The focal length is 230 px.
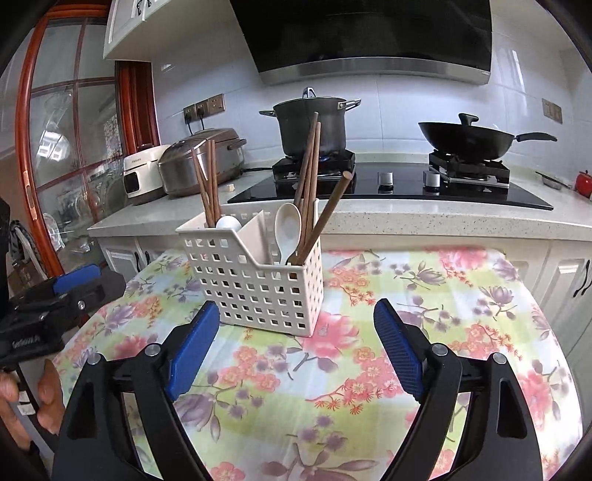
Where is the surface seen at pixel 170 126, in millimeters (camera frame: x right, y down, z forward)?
(-711, -657, 1005)

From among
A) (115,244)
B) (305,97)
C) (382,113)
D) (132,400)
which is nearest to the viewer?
(132,400)

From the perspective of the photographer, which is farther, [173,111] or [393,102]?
[173,111]

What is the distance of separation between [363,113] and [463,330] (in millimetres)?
838

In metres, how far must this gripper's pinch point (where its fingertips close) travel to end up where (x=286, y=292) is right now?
0.104

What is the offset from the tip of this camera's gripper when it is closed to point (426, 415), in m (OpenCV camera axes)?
(0.037, 0.014, -0.084)

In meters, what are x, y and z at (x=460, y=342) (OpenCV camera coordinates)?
(0.198, 0.118, 0.206)

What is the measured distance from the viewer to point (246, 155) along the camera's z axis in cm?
98.7

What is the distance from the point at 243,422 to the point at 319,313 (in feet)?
0.574

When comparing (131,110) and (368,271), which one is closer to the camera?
(368,271)

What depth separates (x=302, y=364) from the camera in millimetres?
229

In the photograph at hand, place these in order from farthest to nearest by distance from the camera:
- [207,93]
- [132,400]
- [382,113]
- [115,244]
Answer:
[207,93] → [382,113] → [115,244] → [132,400]

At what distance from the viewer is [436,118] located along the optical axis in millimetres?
685

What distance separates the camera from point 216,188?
28.8 centimetres

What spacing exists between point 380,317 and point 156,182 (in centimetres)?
97.7

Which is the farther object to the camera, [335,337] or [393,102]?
[393,102]

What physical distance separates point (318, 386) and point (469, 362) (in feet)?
0.573

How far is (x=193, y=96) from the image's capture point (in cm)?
89.4

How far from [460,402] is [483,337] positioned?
102 mm

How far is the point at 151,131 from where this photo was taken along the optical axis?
0.992 metres

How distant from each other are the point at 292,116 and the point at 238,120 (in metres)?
0.523

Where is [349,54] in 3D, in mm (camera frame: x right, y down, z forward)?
(182, -662, 575)

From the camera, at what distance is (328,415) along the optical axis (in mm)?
169

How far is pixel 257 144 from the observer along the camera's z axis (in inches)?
37.44

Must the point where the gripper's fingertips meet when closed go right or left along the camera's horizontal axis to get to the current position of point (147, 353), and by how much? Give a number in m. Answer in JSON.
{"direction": "left", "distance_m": 0.061}

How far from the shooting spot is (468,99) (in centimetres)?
58.8

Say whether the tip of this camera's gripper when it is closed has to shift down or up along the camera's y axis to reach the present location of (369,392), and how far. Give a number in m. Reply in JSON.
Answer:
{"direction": "down", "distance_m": 0.111}
